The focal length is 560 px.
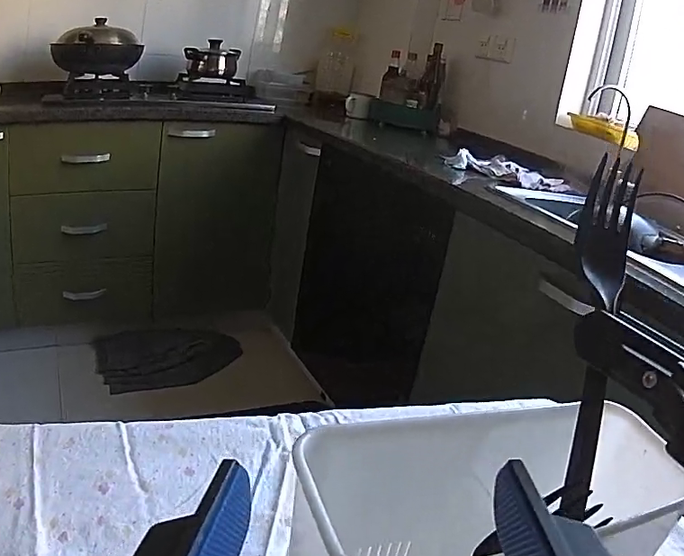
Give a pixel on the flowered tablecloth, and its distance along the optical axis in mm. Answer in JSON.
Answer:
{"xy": [61, 496], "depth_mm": 303}

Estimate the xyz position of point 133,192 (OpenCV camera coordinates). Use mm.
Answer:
(-638, -270, 1609)

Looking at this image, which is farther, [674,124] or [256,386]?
[256,386]

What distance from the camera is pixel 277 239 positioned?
185.1cm

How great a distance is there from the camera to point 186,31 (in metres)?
1.969

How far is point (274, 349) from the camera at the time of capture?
1895 mm

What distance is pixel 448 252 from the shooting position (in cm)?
105.9

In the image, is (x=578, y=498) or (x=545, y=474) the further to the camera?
(x=545, y=474)

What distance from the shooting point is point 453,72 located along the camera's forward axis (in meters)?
1.840

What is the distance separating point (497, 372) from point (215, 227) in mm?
1140

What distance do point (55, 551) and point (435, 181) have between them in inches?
37.15

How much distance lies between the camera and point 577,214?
105.0 centimetres

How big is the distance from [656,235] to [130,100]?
1.460 m

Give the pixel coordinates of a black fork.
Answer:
(574, 507)

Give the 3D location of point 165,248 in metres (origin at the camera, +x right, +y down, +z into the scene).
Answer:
(-0.575, -0.103, 1.745)

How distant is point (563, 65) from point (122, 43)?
4.379 feet

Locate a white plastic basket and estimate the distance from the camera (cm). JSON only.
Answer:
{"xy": [340, 496], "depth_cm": 17.3}

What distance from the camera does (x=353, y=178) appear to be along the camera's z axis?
53.93 inches

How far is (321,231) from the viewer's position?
154.1 cm

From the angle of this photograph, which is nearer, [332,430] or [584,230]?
[332,430]
